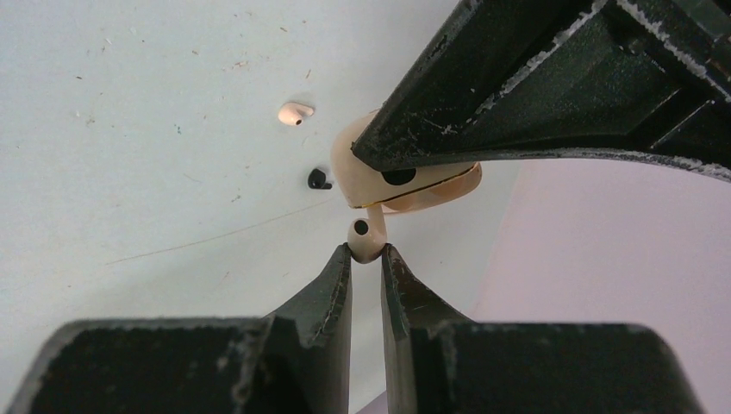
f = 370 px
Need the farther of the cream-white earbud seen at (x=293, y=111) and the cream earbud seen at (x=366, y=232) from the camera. cream-white earbud
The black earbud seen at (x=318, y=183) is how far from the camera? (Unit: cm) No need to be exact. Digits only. 33
